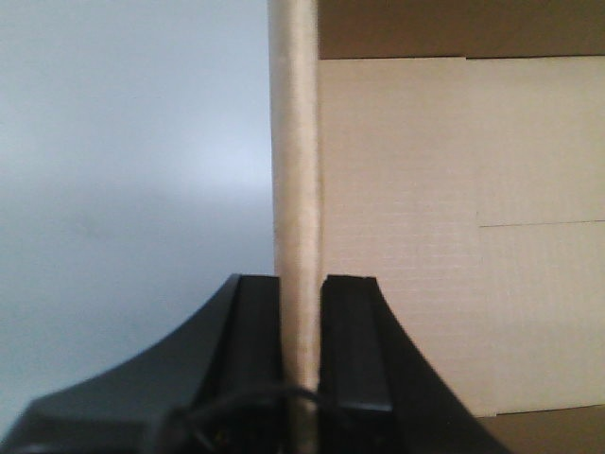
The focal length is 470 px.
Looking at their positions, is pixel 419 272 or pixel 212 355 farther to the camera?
pixel 419 272

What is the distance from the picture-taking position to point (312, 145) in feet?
0.308

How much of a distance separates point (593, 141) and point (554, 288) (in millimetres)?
120

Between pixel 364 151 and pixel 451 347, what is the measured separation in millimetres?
144

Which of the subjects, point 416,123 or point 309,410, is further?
point 416,123

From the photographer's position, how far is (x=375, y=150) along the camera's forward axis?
0.320 m

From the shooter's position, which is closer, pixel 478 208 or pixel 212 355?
pixel 212 355

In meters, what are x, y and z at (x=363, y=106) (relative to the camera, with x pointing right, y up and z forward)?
(0.051, 0.070, 0.330)

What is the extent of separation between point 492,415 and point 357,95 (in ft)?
0.777

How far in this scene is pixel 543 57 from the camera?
35.8cm

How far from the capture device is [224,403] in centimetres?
7.3

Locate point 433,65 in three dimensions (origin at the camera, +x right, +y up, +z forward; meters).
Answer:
(0.105, 0.104, 0.346)

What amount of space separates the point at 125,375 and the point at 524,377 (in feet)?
1.039

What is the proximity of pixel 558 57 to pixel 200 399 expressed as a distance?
39.2 centimetres

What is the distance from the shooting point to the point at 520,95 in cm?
34.8

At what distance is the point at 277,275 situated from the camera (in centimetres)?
10.2

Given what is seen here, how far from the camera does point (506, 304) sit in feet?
1.051

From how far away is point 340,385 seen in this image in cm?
7.4

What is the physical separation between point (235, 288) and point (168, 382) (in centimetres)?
3.7

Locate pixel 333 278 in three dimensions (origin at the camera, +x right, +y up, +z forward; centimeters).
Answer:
(0.9, -1.7, 10.6)

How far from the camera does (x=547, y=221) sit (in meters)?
0.339
